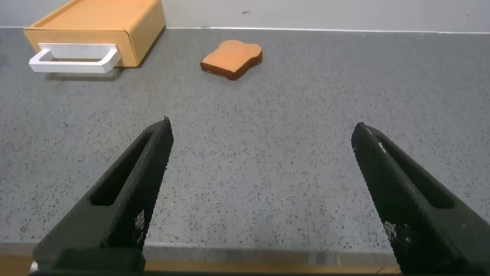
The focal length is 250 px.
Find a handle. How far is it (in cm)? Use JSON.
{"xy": [77, 50], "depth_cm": 47.1}
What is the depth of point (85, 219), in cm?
7.0
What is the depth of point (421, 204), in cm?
7.6
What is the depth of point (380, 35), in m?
0.611
